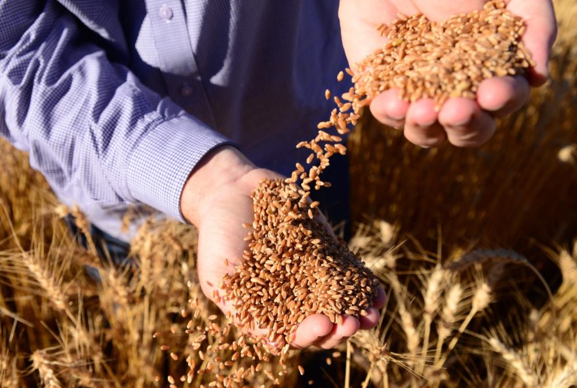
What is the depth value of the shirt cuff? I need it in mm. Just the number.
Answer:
636
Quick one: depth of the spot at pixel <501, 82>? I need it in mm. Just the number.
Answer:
556
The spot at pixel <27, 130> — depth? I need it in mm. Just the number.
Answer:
662
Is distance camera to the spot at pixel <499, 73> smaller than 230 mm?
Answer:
No
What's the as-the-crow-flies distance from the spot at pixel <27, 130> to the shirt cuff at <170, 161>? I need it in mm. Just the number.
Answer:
137
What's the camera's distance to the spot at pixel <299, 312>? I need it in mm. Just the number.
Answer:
600
